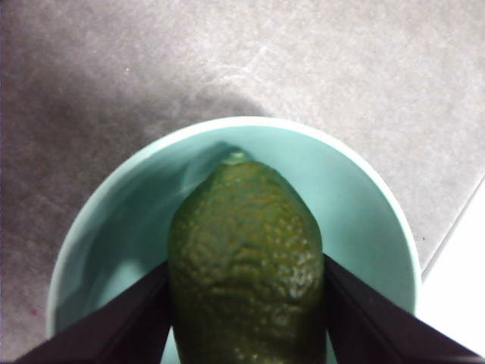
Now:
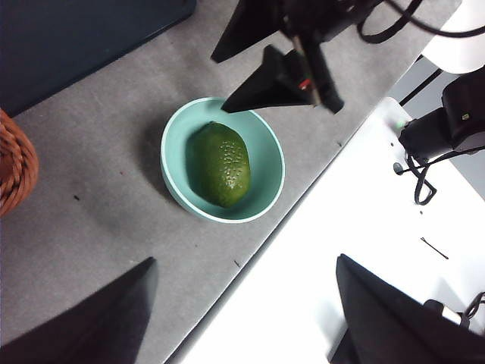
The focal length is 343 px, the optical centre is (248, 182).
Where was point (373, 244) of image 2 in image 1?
out of view
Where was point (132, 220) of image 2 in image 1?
out of view
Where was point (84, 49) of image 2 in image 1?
out of view
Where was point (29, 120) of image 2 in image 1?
out of view
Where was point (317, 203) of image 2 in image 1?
[468, 258]
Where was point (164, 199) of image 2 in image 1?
hidden
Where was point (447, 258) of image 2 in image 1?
out of view
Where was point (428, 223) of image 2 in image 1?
out of view
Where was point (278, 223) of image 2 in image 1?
hidden
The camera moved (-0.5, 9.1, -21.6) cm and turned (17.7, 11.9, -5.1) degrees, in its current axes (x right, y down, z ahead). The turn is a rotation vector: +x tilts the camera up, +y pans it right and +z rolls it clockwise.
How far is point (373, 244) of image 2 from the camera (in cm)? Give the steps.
Match in image 1: out of view, so can't triangulate
Estimated depth: about 43.3 cm
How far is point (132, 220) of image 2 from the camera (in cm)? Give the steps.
Match in image 1: out of view, so can't triangulate
Estimated depth: about 31.1 cm
